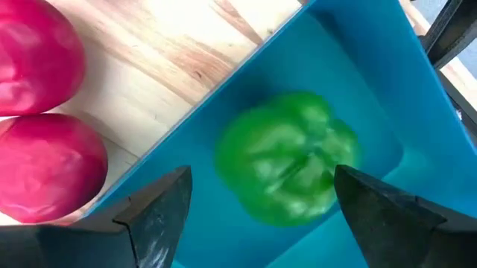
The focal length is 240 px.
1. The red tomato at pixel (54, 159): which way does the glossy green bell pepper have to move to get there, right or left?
left
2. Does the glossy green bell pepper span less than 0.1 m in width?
yes
